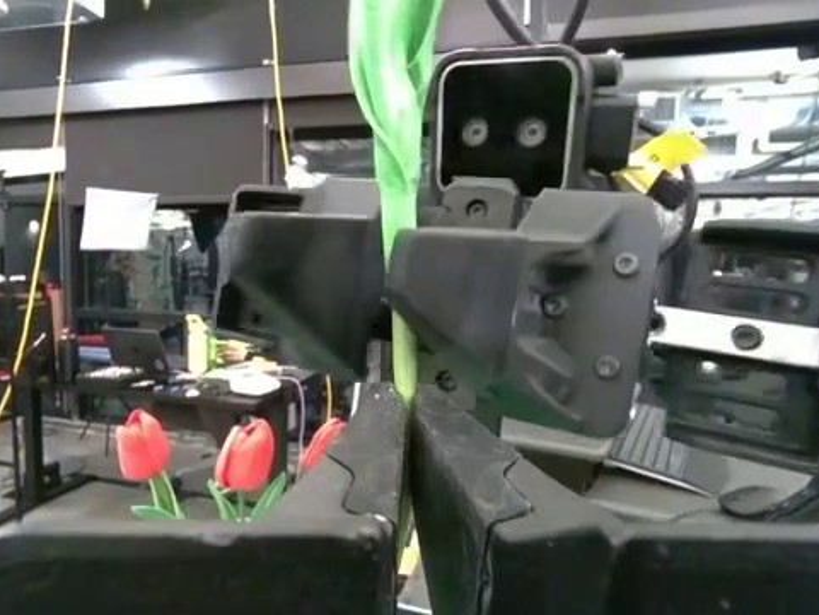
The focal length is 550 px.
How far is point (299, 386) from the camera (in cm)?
227.8
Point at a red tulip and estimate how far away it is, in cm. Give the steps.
Location: (244, 462)
Endpoints: (236, 491), (257, 419)
Size in pixels = √((257 - 236)² + (491 - 419)²) = 75 px
Physical size ≈ 4.5 cm
Depth = focal length × physical size / size in pixels = 550 × 4.5 / 75 = 33.0 cm
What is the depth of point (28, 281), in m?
2.129
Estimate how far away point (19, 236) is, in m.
3.479
